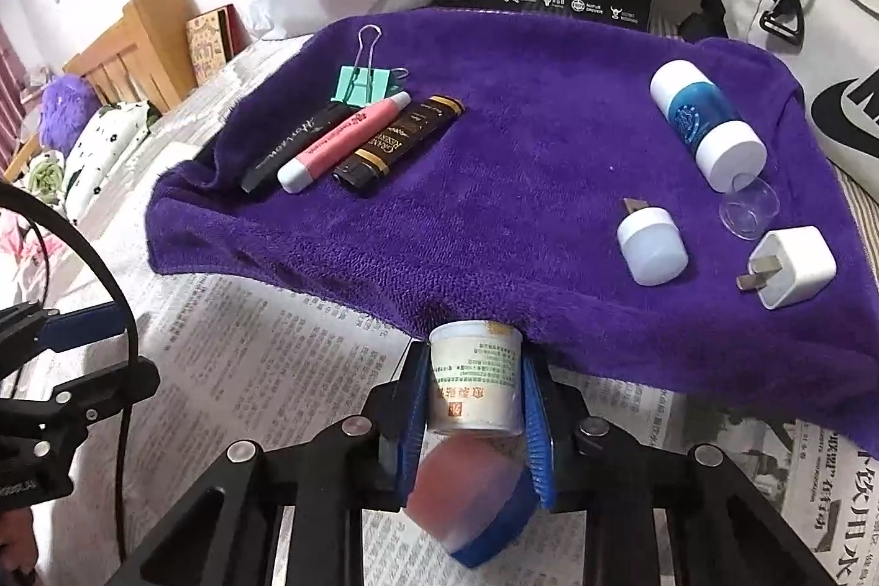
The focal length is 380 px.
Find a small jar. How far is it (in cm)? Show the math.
Pixel: (475, 373)
Edge pixels: (432, 378), (521, 378)
Size in pixels = 521 - 432 = 89 px
True size ≈ 2.5 cm
Depth = focal length * true size / size in pixels = 380 * 2.5 / 89 = 10.7 cm
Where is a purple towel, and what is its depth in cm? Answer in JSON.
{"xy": [528, 181], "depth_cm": 17.2}
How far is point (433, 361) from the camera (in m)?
0.106
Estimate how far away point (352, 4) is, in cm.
29.9
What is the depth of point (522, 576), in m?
0.087
